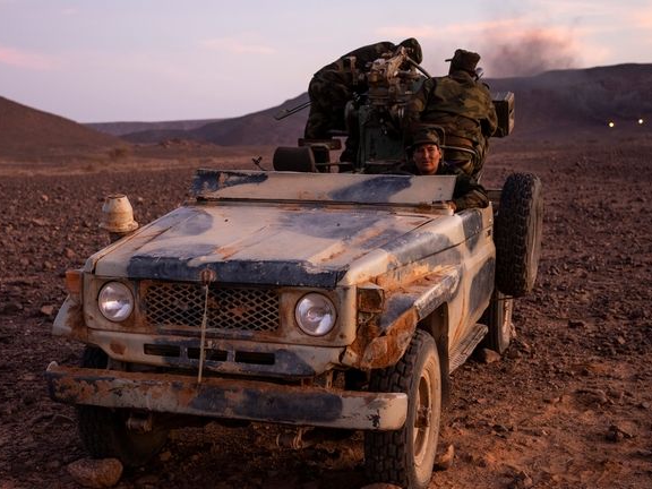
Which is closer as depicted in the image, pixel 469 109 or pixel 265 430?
pixel 265 430

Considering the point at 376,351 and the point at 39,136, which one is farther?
the point at 39,136

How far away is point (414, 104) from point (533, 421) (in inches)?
95.1

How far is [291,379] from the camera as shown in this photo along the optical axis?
4538 mm

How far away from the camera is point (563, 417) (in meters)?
6.15

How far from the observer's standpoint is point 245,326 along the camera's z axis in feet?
15.0

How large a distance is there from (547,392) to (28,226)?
10348 millimetres

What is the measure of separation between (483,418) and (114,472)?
90.7 inches

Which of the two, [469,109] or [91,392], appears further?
[469,109]

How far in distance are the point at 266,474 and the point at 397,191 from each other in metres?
1.79

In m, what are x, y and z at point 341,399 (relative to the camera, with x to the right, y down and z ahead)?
(0.07, 0.66, 4.33)

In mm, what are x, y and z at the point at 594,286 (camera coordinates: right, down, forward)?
(2641, 417, 9913)

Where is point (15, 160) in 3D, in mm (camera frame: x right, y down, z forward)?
(-12231, -3320, 39459)

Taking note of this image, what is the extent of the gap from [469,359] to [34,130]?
5535 centimetres

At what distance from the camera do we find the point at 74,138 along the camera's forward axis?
59.2 metres

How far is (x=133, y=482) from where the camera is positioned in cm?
509

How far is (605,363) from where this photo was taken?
730cm

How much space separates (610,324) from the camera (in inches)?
331

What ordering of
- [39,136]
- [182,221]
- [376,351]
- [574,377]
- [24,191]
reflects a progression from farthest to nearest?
[39,136], [24,191], [574,377], [182,221], [376,351]

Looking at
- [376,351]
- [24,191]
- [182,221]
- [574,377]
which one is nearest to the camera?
[376,351]

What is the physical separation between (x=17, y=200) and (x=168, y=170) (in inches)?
495

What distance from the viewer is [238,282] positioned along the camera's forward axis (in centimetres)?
449

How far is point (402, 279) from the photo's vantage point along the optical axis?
4883 mm
